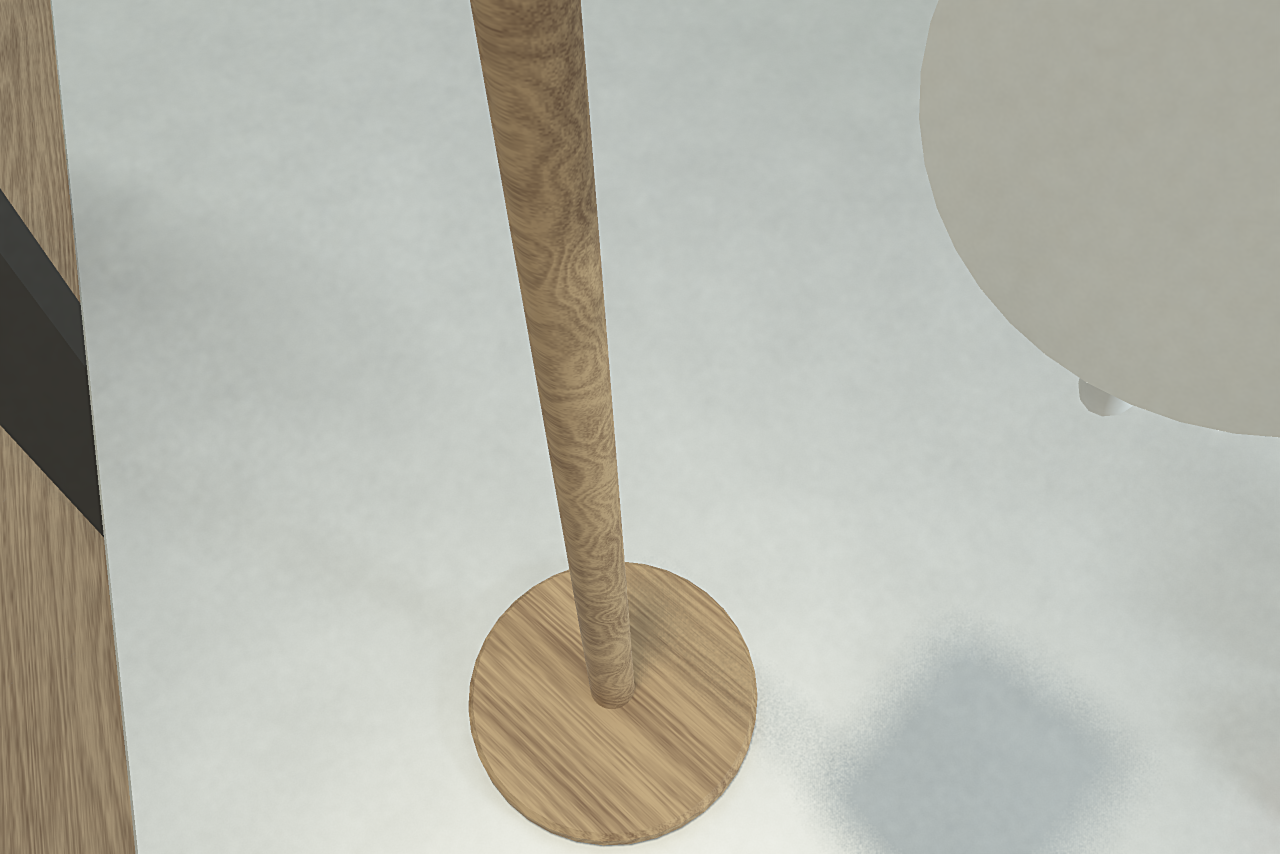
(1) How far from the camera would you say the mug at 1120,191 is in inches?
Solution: 5.5
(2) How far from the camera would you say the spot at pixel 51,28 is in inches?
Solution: 83.8
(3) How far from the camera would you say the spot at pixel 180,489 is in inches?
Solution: 25.0
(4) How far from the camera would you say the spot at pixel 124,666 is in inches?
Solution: 22.3
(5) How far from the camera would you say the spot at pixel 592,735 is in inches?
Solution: 20.6
